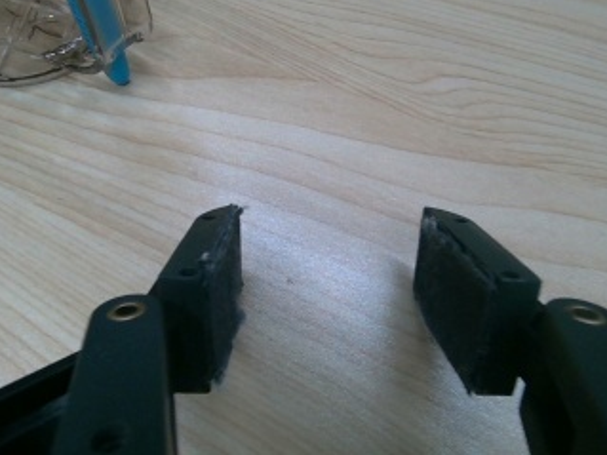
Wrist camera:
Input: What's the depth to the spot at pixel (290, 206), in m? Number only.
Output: 0.121
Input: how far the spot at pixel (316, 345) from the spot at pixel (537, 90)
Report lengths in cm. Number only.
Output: 12.2
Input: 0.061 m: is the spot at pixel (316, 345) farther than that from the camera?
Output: yep
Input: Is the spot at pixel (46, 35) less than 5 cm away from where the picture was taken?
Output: nope
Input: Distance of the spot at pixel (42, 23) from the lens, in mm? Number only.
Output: 132
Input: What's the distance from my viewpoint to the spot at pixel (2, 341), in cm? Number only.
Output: 10.0
